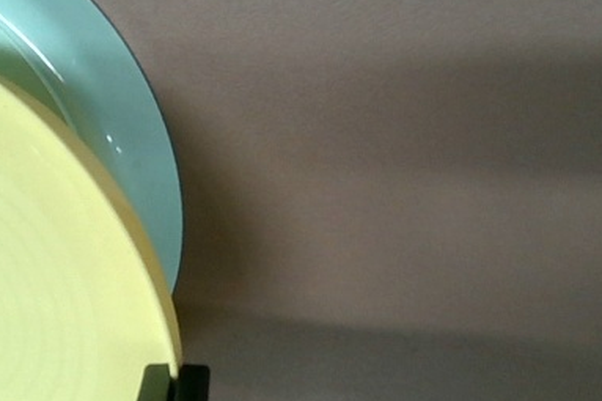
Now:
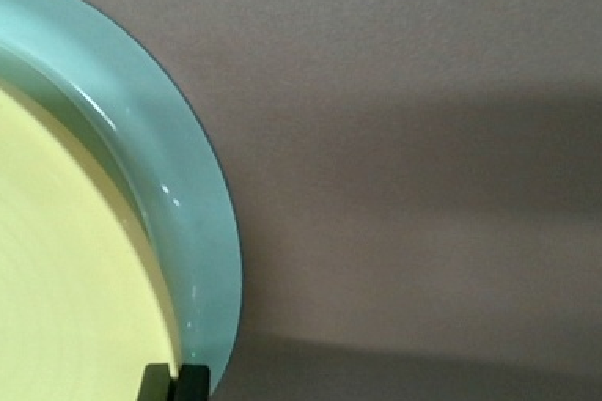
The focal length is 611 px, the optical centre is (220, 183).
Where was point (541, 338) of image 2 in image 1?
[453, 270]
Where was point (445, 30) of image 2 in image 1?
out of view
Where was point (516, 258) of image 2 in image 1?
[431, 195]
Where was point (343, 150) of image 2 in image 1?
[273, 92]
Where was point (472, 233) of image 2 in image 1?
[391, 172]
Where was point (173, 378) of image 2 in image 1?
on the gripper
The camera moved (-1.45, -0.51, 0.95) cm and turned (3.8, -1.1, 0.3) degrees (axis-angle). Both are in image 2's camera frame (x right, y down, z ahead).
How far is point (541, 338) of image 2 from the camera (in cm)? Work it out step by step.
Match in image 1: (453, 270)
Lens distortion: small
Without the rotation = (453, 270) rotated by (-3.8, 1.1, -0.3) degrees = (470, 311)
Shift in x = 470 - 541 = -71 px
Pixels from centre = 470 - 220 = 250 px
Depth = (focal length · move right - pixels from centre · move ahead) / shift = (611 · (-1.45) - 250 · 0.95) / (-71) = (-885.95 - 237.5) / (-71) = -1123.45 / (-71) = 15.8 cm
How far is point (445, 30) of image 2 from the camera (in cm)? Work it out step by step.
Match in image 1: out of view, so can't triangulate
Depth ≈ 14.6 cm
